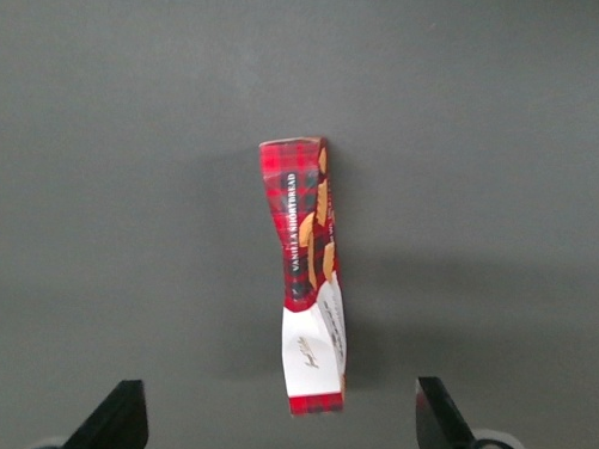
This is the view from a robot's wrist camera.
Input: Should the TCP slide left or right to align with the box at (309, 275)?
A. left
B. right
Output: B
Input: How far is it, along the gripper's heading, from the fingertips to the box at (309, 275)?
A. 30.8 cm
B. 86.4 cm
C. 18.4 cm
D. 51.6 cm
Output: C
